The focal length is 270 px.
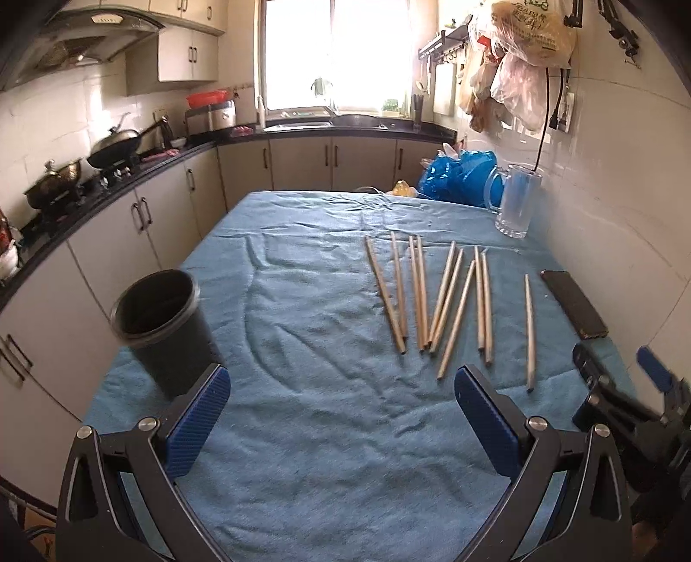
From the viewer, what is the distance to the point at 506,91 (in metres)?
0.493

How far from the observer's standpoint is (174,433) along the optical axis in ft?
0.202

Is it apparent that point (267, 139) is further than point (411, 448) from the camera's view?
Yes

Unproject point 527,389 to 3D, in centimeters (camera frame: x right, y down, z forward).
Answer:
(19.7, 10.7, 21.8)

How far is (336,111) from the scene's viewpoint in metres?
1.522

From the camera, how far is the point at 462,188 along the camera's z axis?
0.734 meters

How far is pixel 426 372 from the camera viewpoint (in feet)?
0.802

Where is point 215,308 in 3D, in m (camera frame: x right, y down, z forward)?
(-0.158, 0.023, 0.303)

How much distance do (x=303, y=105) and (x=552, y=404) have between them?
224.5 centimetres

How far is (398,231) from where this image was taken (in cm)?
46.7

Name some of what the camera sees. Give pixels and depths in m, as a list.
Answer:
- black utensil holder (162,329): 0.148 m
- blue tablecloth (302,432): 0.194 m

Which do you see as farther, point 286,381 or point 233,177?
point 233,177

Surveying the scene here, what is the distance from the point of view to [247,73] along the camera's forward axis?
143.2 centimetres

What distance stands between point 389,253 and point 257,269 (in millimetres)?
203

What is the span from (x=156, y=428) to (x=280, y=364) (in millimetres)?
189

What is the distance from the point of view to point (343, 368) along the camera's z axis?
9.77 inches

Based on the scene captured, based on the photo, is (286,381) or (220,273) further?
(220,273)

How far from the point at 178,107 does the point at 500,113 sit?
6.891ft
